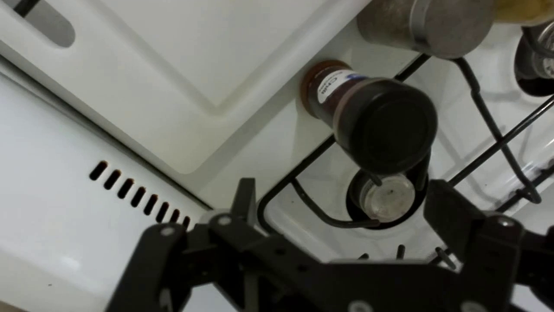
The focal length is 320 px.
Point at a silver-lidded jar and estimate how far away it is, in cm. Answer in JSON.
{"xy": [437, 27], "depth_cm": 17.4}
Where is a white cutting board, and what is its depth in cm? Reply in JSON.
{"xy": [172, 67], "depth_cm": 20.1}
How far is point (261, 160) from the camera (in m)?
0.286
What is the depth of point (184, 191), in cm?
28.5
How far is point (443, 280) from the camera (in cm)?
8.8
